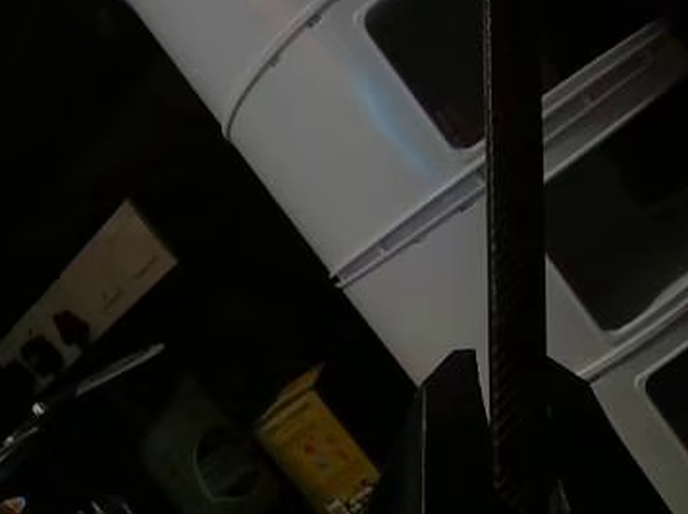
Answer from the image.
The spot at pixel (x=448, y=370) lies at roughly 8.8 cm from the camera.
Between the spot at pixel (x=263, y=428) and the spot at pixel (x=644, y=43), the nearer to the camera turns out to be the spot at pixel (x=644, y=43).
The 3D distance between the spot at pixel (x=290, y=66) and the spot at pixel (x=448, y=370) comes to 30.7 cm.
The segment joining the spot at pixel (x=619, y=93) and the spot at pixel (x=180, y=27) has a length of 22.2 cm.
